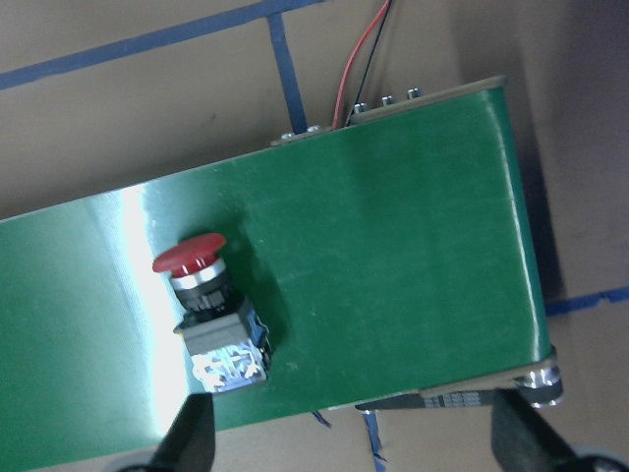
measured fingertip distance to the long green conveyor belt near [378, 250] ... 0.103 m
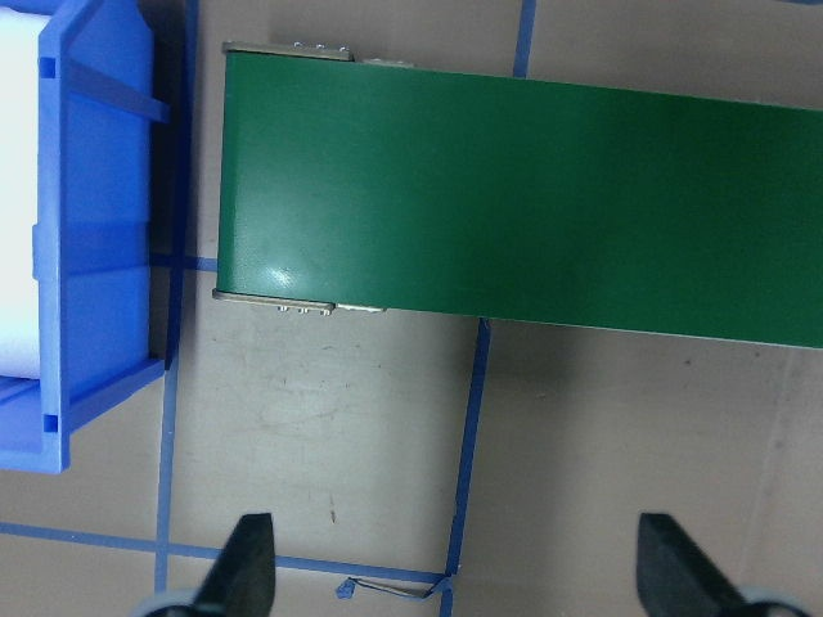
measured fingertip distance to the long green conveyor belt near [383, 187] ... 0.260 m
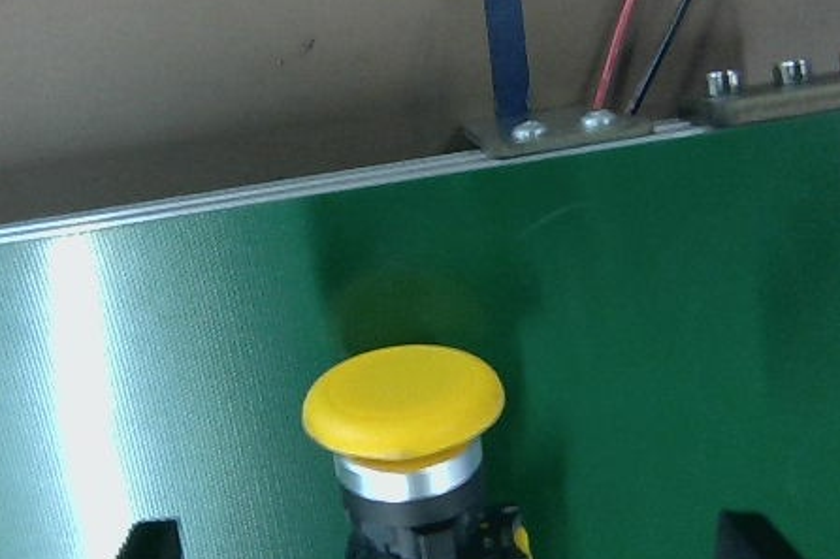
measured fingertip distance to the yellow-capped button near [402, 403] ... 0.025 m
